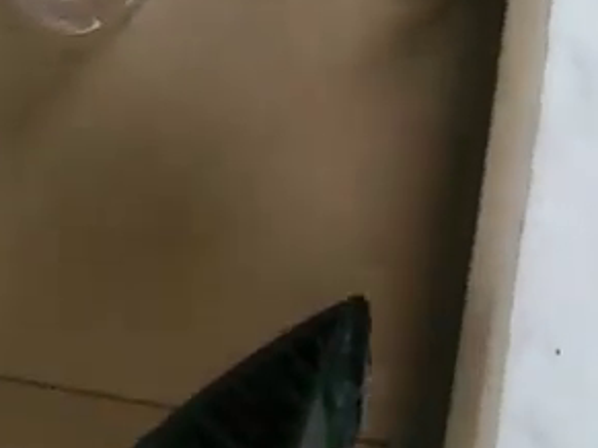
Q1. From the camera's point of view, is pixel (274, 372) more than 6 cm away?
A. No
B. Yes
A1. B

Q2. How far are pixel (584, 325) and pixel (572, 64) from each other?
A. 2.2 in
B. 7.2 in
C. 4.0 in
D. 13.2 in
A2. A

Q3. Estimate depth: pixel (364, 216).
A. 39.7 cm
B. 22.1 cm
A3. B

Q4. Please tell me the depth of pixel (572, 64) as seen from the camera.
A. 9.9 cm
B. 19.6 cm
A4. B

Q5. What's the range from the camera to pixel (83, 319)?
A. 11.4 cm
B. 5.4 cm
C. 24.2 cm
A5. C

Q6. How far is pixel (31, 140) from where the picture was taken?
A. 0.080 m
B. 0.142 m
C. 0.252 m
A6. C

